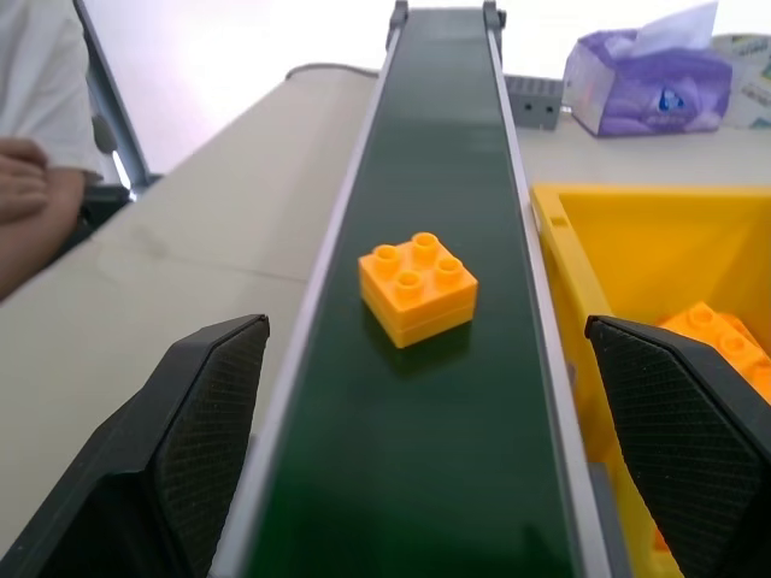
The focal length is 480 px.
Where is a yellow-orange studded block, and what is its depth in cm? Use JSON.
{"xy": [418, 289], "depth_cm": 14.2}
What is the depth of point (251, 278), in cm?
31.2
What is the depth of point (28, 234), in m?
0.572
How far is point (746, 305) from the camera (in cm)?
23.6
